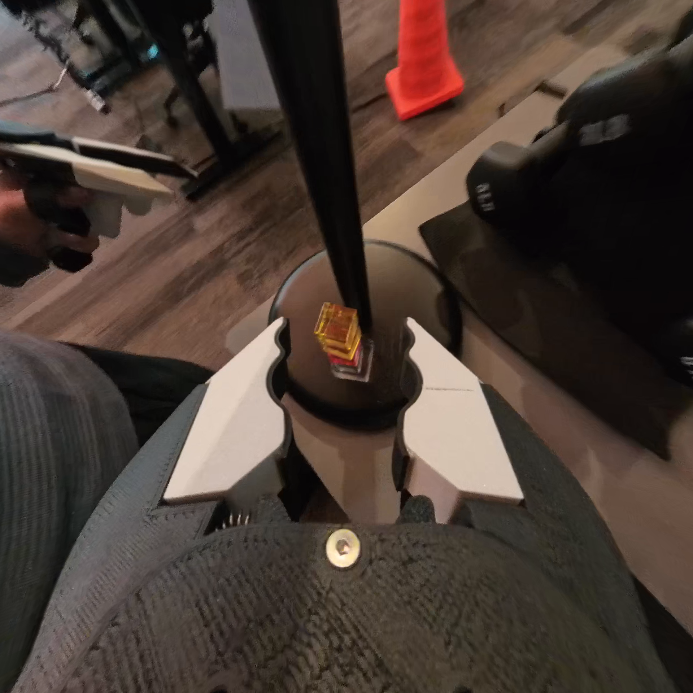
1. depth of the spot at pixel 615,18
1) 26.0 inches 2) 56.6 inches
2)
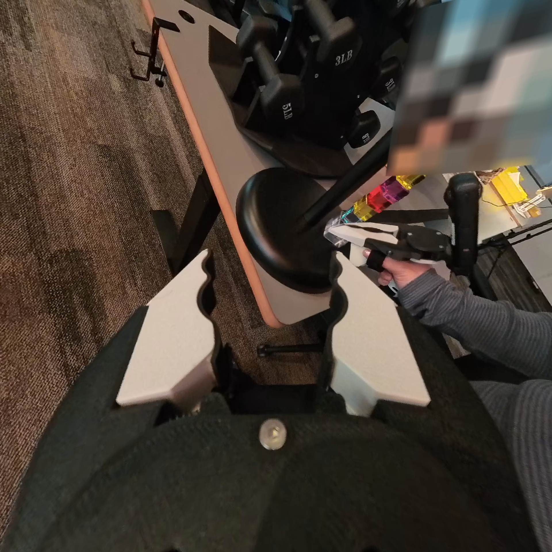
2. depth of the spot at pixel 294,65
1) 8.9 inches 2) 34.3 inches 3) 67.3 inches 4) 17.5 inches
4)
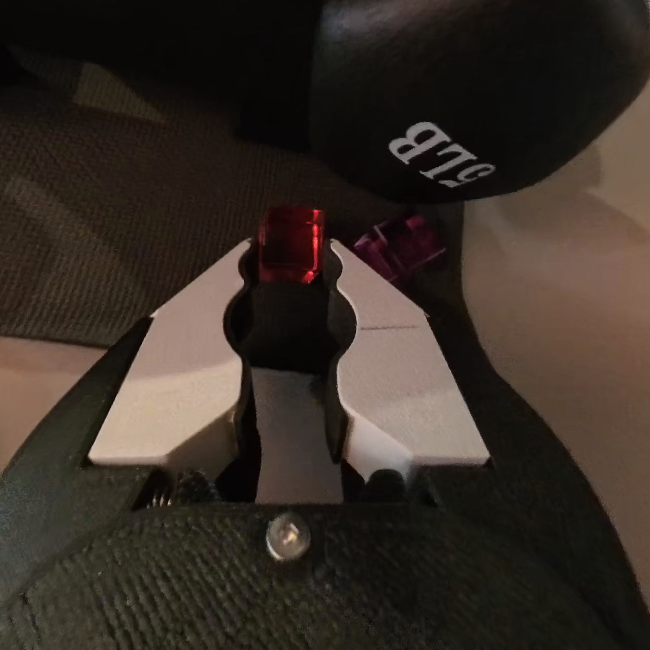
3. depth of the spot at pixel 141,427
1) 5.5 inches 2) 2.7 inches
2)
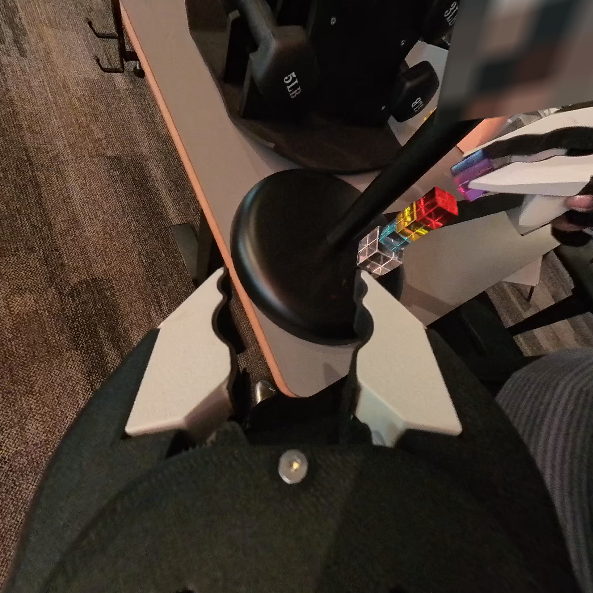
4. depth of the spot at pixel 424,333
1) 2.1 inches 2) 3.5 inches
2)
